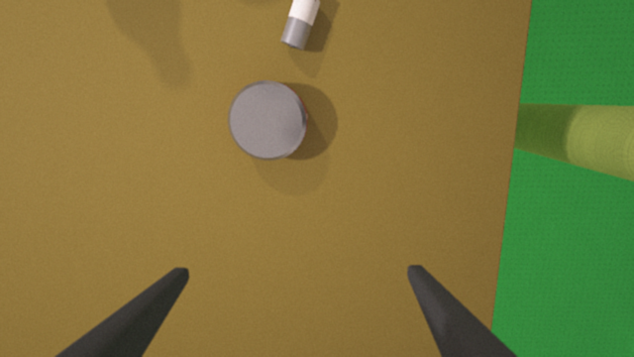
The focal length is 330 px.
depth reading for the can at column 267, row 120: 0.350 metres
distance the can at column 267, row 120 to the battery at column 299, row 23: 0.103 metres
lens-to-point at column 5, row 111 distance: 0.395 metres
the battery at column 299, row 23 camera range: 0.335 metres
sensor-to-point at column 240, row 258 distance: 0.428 metres
distance from camera to the point at column 140, row 44: 0.371 metres
